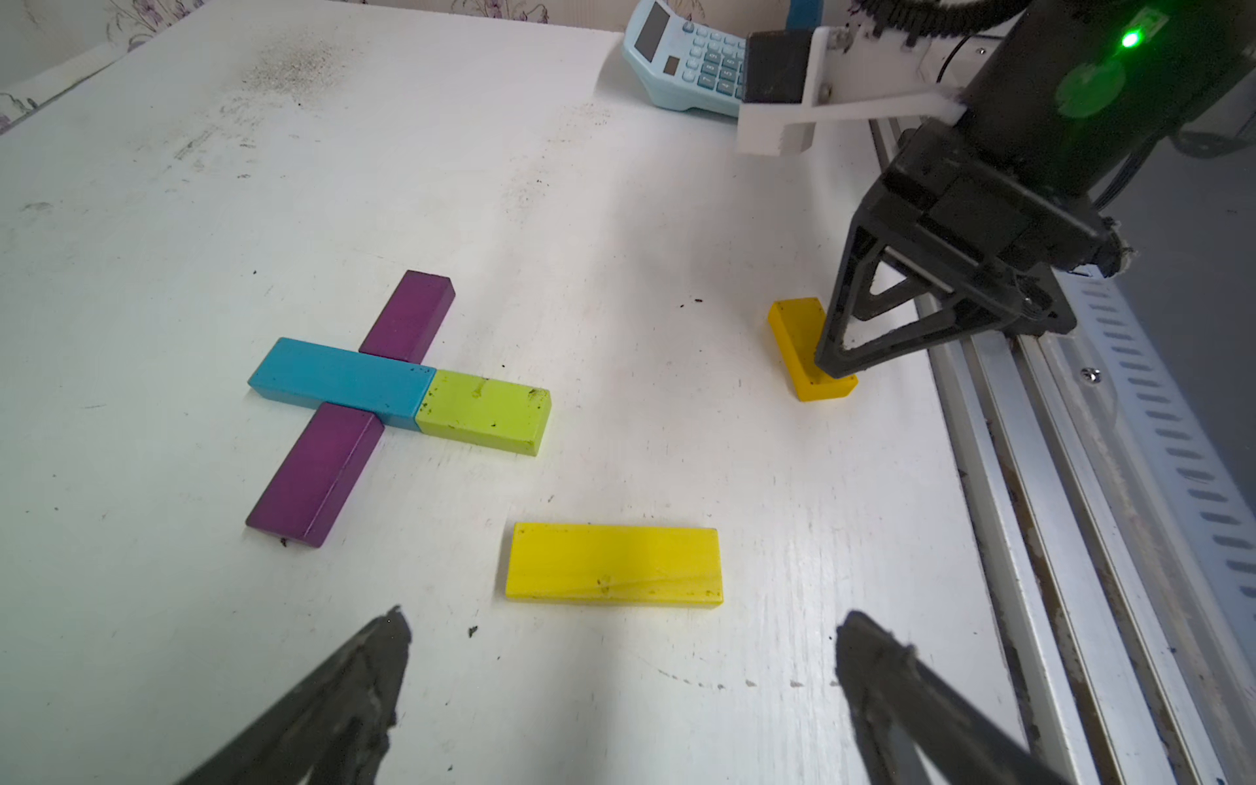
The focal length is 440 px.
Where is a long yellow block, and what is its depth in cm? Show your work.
Pixel: (612, 564)
Edges: (506, 561), (721, 569)
Apparent span = √((721 - 506)² + (569 - 561)²) = 215 px
Real span ≈ 9.1 cm
Distance = focal length · real span / apparent span = 440 · 9.1 / 215 = 18.6 cm
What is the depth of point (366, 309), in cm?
26.9
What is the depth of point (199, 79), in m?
0.403
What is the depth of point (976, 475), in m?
0.229
